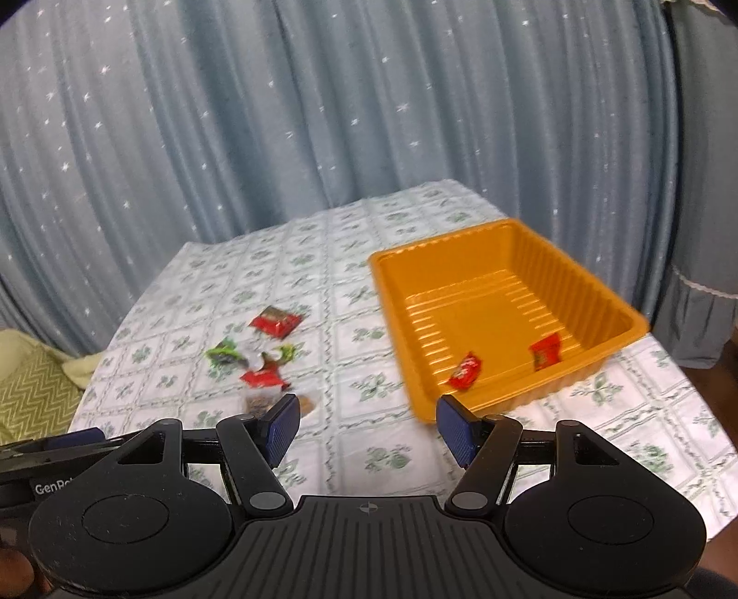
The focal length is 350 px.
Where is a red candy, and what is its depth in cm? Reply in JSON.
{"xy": [277, 323], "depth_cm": 44.8}
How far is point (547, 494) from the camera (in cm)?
5.4
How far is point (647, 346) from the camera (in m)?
0.28
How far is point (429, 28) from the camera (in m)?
0.65
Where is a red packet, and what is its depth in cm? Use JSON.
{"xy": [547, 350], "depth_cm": 30.1}
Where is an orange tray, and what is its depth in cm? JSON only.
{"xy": [488, 290], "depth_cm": 43.0}
